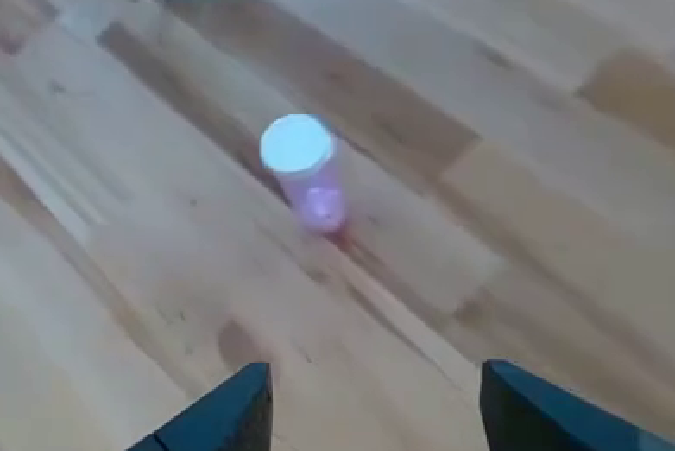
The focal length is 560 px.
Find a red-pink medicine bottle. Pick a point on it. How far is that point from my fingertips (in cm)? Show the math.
Where the fingertips would meet: pixel (386, 382), depth ~ 10.9 cm
Red-pink medicine bottle: pixel (296, 142), depth ~ 21.3 cm
Ahead = object depth - fingertip depth = 21.3 - 10.9 = 10.4 cm
Right of the fingertips ~ -2.4 cm
Down from the fingertips ~ -7.4 cm
Straight-line distance = sqrt(ahead**2 + right**2 + down**2) = sqrt(10.4**2 + (-2.4)**2 + (-7.4)**2) = 13.0 cm
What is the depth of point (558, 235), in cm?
24.4
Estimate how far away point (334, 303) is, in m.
0.252
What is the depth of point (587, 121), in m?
0.260
